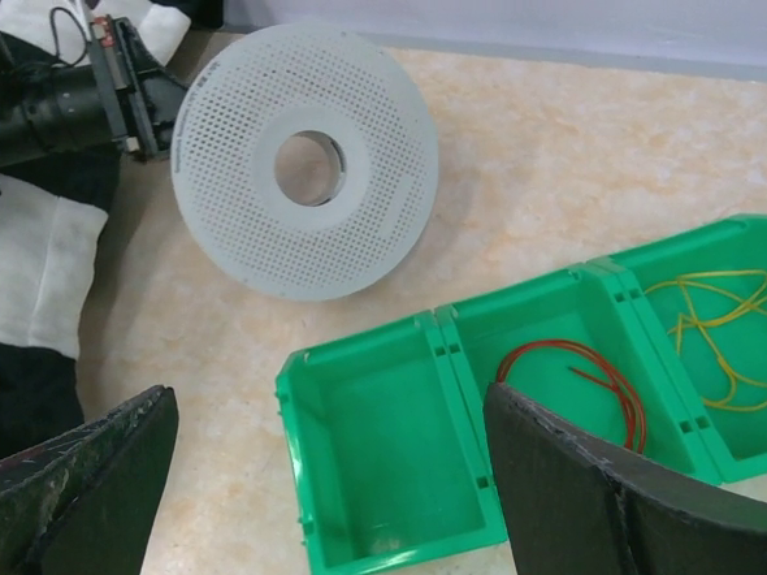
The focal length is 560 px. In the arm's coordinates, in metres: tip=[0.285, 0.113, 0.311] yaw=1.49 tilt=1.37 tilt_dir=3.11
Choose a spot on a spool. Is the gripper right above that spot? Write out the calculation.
Spool: at (300, 85)
Spot straight below the gripper: (432, 537)
Error right in the image ≈ -0.055 m
Error up in the image ≈ 0.278 m
Image right, in the arm's axes = (cos(yaw), sin(yaw)) = (cos(1.49), sin(1.49)) = (0.081, 0.997)
Image up, in the arm's axes = (-sin(yaw), cos(yaw)) = (-0.997, 0.081)
Move = error right · image right + error up · image up = -0.055 · (0.081, 0.997) + 0.278 · (-0.997, 0.081) = (-0.282, -0.032) m
Goal = tip + move = (0.285, 0.113) + (-0.282, -0.032) = (0.003, 0.081) m
Distance to move = √((-0.282)² + (-0.032)²) = 0.284 m
Lined up (within 0.02 m)? 0.284 ≥ 0.02, so no
